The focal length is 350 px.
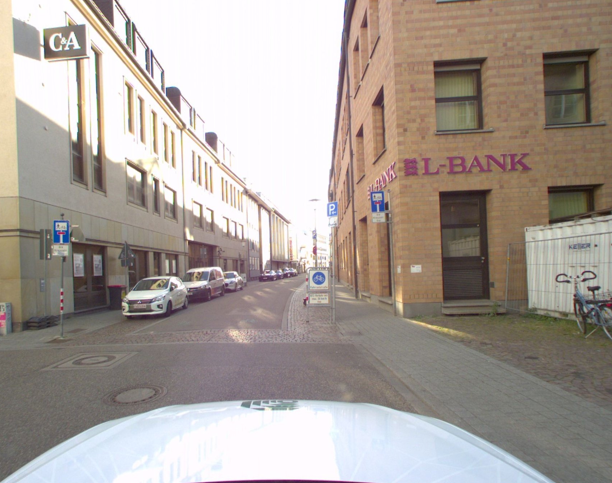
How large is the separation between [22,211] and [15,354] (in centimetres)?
539

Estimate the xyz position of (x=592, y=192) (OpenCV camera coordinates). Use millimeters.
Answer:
(8132, -1330, 11304)

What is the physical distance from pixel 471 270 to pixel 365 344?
5328 millimetres

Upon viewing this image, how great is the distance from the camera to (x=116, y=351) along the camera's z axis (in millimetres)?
6400

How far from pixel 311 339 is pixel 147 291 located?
24.7ft

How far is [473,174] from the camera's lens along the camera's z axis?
10.8 m

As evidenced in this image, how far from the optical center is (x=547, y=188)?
1099 cm

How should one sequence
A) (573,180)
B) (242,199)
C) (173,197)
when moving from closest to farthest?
(573,180) → (173,197) → (242,199)

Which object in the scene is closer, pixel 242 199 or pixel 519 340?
pixel 519 340

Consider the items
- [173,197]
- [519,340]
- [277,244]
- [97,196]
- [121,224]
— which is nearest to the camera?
[519,340]

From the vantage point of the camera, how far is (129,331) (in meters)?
9.18

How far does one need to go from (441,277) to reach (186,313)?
8684mm

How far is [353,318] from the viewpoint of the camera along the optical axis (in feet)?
35.1

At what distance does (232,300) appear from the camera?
55.6ft

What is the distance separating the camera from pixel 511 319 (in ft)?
31.1

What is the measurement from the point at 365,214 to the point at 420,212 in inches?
174

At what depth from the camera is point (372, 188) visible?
13.6m

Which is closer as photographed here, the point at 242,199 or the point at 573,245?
the point at 573,245

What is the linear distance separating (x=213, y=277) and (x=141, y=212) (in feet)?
16.6

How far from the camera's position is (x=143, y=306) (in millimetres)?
11499

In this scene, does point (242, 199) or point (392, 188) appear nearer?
point (392, 188)

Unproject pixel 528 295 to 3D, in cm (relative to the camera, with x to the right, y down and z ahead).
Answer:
(605, 151, 1044)

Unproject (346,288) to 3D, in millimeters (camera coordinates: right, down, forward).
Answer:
(2508, 3149, 23461)
